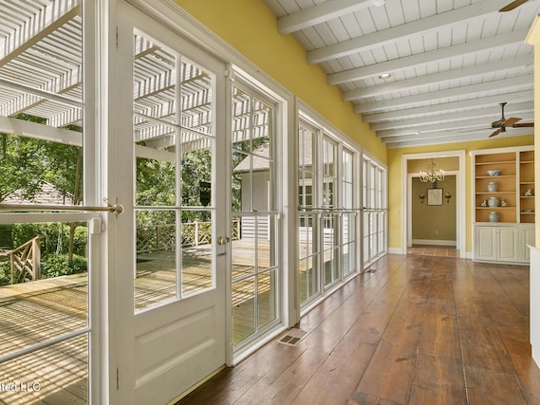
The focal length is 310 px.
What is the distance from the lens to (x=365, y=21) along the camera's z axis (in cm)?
289

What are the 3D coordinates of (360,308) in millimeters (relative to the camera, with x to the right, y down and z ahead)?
(1003, 1187, 3548)

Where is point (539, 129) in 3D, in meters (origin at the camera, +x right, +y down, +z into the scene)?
(1.92, -0.52, 2.31)

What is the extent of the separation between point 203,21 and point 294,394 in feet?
7.58

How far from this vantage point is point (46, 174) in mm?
1295

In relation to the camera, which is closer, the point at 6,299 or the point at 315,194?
the point at 6,299

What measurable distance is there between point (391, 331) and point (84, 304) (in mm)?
2532

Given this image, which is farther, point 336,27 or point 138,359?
point 336,27

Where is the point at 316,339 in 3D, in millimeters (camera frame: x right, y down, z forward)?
(396, 1172, 2711)

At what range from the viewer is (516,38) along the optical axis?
3058 millimetres

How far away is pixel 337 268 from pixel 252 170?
2.59 metres

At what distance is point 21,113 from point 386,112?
5374 millimetres

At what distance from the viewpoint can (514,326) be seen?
9.90 ft

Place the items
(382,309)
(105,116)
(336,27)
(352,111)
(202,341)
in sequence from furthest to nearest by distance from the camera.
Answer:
(352,111), (382,309), (336,27), (202,341), (105,116)

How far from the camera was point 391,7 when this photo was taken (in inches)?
106

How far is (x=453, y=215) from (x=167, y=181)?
10447mm

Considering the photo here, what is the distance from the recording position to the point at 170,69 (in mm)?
1798

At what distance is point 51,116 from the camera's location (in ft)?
4.30

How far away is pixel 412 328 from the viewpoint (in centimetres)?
295

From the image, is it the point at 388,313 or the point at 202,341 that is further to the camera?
the point at 388,313

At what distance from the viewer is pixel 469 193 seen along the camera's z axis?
750cm

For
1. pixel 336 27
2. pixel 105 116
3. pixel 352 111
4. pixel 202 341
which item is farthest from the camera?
pixel 352 111

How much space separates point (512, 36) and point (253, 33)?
8.30ft
